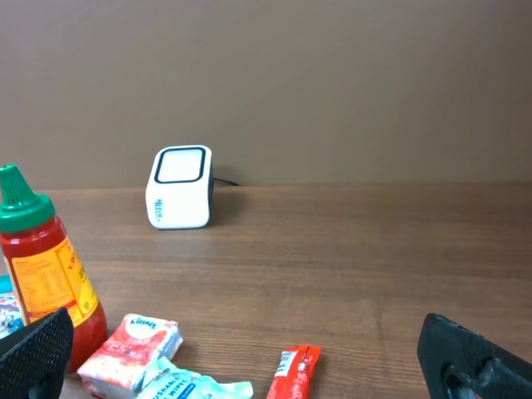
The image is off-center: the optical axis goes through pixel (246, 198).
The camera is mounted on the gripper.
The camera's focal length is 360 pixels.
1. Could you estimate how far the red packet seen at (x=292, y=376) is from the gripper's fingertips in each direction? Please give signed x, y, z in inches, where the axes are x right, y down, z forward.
(1.4, 4.0, 7.0)
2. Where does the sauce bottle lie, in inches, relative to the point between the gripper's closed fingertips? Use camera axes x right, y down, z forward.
(-5.8, 0.9, 6.7)
